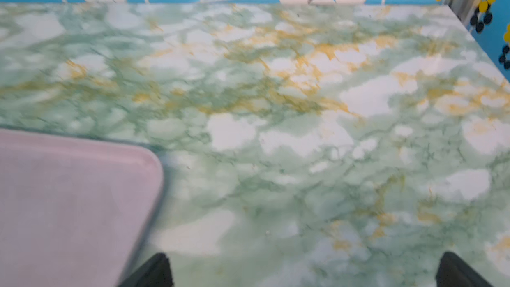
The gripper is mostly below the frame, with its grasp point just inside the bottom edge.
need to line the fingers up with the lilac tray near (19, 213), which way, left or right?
Left, I think.
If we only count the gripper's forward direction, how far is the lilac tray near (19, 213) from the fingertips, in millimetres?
About 78 millimetres, forward only.
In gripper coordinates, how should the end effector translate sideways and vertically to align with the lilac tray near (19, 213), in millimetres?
You'd move 195 millimetres left and 57 millimetres down.
